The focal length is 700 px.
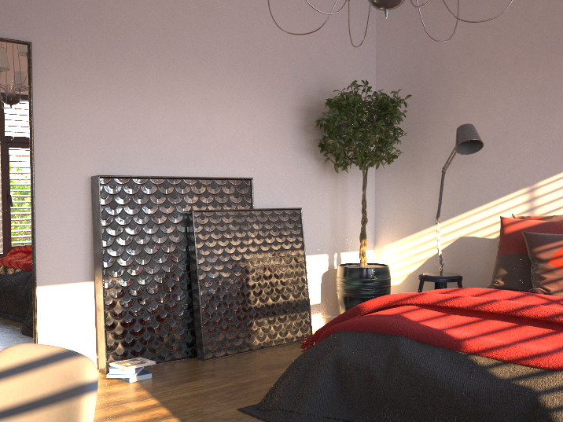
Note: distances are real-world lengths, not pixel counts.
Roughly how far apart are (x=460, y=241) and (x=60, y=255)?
10.1ft

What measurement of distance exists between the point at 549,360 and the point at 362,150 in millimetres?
2811

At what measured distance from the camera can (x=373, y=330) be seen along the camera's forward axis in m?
3.37

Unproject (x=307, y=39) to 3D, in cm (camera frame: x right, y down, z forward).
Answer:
(21, -138, 564)

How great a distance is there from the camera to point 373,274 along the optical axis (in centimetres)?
541

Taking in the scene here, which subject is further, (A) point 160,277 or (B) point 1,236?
(A) point 160,277

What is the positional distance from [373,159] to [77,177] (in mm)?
2283

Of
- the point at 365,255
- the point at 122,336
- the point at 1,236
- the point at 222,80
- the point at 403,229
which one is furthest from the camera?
the point at 403,229

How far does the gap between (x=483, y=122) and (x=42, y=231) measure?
11.0 ft

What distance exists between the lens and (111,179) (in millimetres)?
4406

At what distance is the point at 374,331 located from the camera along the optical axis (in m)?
3.37

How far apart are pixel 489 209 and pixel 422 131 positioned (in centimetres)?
90

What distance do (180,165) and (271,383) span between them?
5.46 ft

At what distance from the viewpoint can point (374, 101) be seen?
544 cm

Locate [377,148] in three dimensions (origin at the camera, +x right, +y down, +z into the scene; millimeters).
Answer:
(750, -486, 5466)

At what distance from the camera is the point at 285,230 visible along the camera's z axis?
527 centimetres

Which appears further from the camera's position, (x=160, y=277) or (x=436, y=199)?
(x=436, y=199)

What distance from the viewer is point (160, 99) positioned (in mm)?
4735

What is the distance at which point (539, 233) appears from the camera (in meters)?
4.47

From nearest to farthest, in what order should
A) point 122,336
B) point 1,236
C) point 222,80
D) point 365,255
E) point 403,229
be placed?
1. point 1,236
2. point 122,336
3. point 222,80
4. point 365,255
5. point 403,229

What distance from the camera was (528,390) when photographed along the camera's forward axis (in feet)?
8.71

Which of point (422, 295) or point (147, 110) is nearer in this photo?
point (422, 295)

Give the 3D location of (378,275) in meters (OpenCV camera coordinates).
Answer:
(0.76, 0.50, 5.42)
